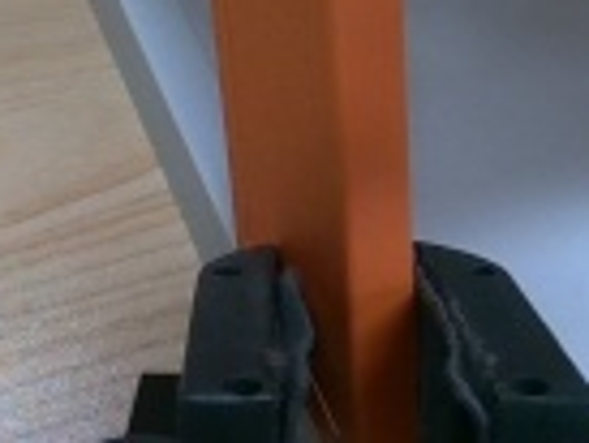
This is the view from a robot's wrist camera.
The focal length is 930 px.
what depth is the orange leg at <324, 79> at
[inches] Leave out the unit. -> 3.0
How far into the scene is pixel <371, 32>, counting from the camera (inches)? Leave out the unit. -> 2.9
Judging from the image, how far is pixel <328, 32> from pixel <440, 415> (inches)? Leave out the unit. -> 1.3
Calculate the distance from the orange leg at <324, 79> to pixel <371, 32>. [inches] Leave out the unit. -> 0.2
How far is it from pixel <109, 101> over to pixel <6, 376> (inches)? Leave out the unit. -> 2.0
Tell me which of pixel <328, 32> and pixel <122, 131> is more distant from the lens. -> pixel <122, 131>
